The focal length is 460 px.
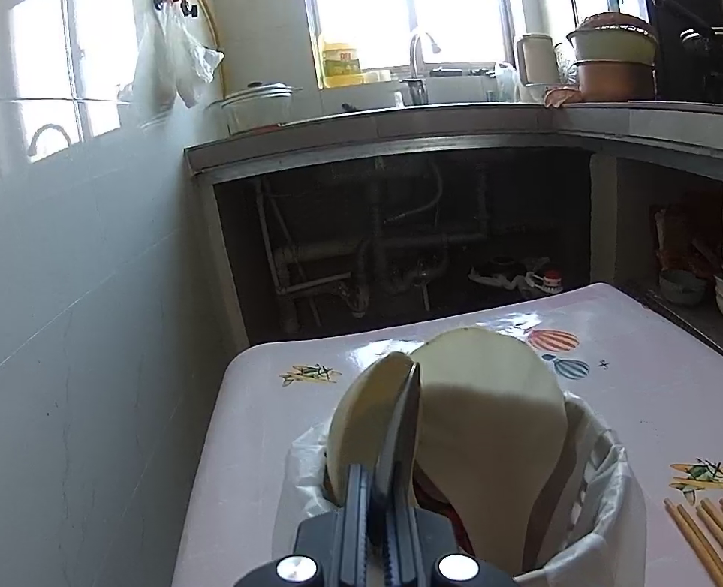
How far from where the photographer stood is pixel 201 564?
27.9cm

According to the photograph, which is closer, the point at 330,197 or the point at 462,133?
the point at 462,133

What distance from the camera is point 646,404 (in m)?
0.38

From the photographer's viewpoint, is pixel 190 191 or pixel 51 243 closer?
pixel 51 243

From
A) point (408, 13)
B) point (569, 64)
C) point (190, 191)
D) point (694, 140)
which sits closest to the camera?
point (694, 140)

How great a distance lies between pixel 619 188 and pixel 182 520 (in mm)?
1160

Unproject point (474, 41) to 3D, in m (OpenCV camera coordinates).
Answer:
(0.445, -1.040, 1.643)

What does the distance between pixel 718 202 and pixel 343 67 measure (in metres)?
1.31

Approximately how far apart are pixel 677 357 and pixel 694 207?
2.364 ft

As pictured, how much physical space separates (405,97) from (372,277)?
66.1cm

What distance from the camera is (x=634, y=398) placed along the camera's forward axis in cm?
39.4

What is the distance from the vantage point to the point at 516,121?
1096 millimetres

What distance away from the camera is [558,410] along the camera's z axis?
14.4 centimetres

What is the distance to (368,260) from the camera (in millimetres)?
1607

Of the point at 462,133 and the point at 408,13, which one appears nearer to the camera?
the point at 462,133

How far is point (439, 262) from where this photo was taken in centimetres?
155.8

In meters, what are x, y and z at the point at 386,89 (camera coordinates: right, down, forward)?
(0.087, -0.754, 1.584)

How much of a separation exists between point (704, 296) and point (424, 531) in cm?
101.1

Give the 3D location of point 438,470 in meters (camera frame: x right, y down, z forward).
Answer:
(0.025, 0.056, 0.139)

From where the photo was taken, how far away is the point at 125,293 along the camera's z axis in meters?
0.72

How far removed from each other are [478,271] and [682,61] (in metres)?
0.90

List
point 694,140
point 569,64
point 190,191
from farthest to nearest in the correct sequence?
point 569,64, point 190,191, point 694,140

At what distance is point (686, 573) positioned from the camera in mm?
204
